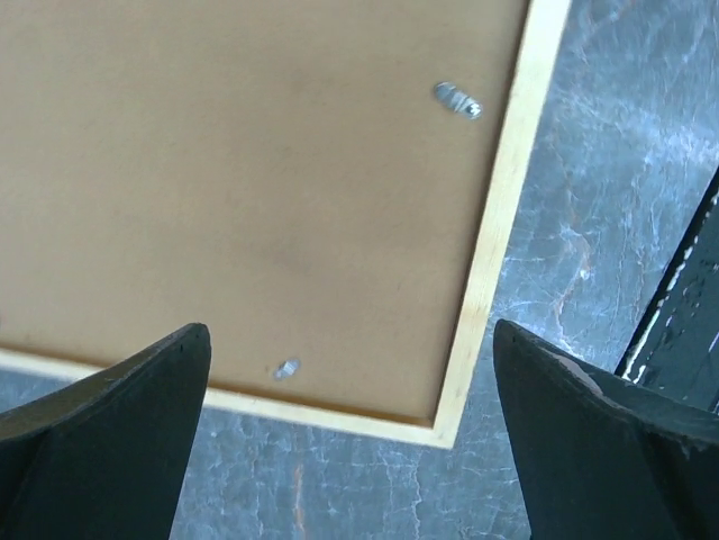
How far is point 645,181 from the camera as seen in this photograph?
0.911 feet

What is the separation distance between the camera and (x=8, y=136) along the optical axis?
11.73 inches

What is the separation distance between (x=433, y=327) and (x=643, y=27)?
20.3 cm

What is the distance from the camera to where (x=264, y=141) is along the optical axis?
28.3 cm

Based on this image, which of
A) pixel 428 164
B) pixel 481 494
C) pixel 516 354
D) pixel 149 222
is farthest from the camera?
pixel 481 494

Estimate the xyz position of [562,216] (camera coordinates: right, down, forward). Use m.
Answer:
(0.119, -0.031, 0.286)

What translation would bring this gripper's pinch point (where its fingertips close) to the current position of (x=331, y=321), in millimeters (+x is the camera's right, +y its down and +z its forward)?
(-14, 13, 156)

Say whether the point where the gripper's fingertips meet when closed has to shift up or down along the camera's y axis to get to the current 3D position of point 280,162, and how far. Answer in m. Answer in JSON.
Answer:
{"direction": "up", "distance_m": 0.082}

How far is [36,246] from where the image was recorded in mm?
314

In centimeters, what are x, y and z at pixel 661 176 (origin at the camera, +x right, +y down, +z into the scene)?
(17.2, -5.3, 27.6)

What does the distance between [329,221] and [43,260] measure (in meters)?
0.194

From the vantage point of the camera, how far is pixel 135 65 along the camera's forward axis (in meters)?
0.281

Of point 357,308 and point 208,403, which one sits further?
point 208,403

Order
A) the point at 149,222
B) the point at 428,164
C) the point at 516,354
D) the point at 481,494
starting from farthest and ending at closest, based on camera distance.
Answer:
the point at 481,494 > the point at 149,222 > the point at 428,164 > the point at 516,354

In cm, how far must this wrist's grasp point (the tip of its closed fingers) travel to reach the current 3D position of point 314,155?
16.0

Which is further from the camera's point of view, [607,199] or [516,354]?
[607,199]

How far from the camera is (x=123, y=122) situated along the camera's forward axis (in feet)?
0.946

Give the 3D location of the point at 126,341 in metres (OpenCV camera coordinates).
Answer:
(-0.157, 0.048, 0.325)

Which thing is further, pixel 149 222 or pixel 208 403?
pixel 208 403

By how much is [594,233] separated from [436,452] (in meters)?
0.173

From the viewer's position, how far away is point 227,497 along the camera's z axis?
1.150 ft

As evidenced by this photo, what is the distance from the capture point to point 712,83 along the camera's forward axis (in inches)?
10.40

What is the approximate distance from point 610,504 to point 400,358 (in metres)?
0.227

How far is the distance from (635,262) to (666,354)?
62 mm

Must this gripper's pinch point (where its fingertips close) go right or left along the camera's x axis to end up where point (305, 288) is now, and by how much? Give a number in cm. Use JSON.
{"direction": "left", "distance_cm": 3.1}

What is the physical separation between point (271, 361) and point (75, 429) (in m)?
0.242

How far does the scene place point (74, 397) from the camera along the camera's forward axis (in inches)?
3.53
